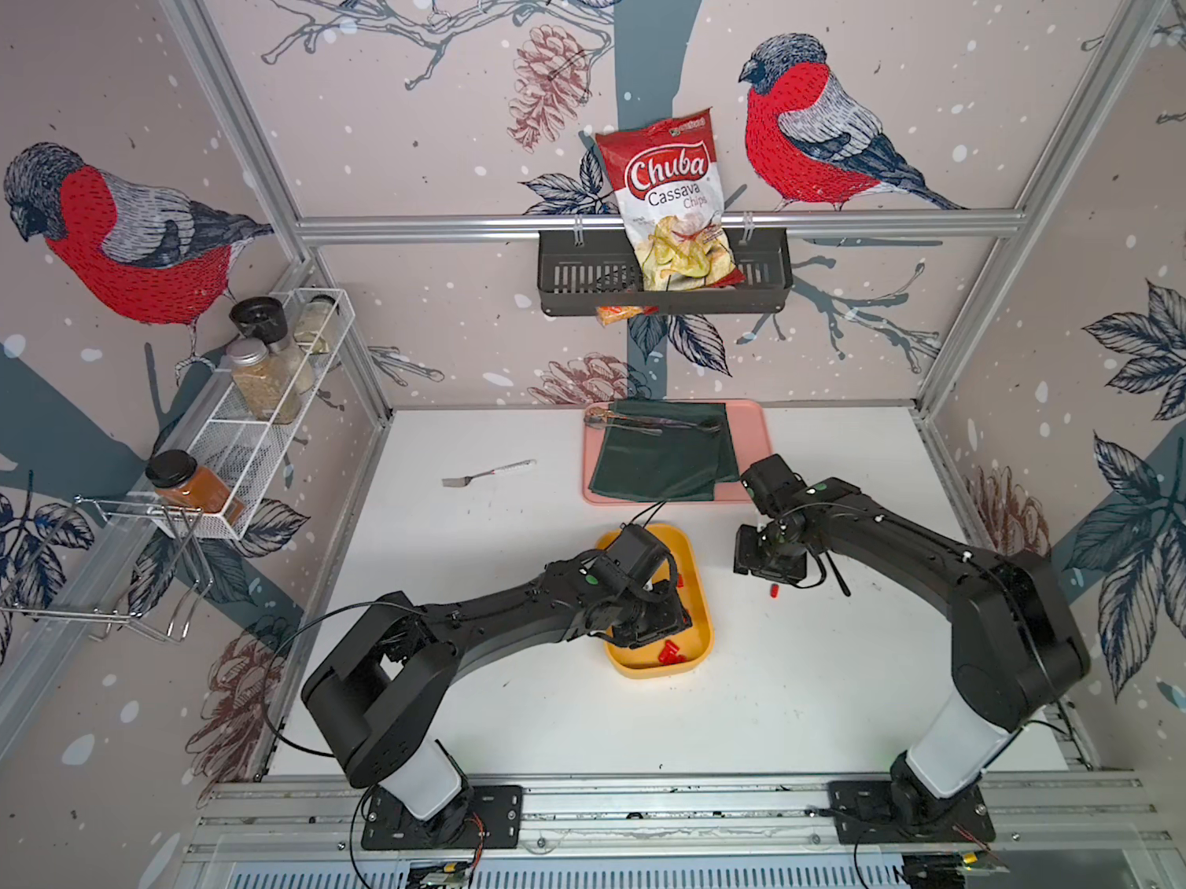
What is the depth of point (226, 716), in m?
0.803
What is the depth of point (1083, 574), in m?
0.860
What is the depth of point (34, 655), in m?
0.522
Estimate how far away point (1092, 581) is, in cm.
84.3
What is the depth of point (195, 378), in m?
0.767
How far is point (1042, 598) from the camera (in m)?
0.484
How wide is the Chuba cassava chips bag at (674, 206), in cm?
16.0
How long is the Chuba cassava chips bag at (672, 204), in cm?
24.9
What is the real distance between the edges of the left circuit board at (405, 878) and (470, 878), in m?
0.084
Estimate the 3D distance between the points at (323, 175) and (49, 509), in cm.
60.5
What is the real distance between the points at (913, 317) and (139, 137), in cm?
123.9
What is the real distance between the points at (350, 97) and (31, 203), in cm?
41.4
